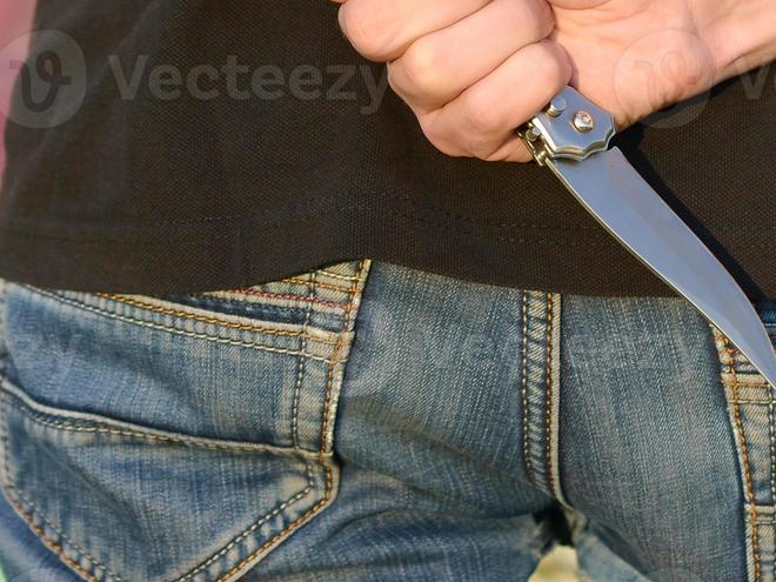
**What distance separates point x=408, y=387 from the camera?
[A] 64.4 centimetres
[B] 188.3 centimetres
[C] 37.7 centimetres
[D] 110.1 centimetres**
[A] 64.4 centimetres

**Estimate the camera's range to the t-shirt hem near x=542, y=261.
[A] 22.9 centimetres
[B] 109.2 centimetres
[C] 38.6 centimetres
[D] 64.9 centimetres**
[D] 64.9 centimetres

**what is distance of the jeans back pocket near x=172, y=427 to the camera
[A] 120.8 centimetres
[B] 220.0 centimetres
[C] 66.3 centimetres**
[C] 66.3 centimetres

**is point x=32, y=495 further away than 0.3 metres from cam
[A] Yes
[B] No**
[A] Yes

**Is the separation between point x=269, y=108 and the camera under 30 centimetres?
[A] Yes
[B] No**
[B] No

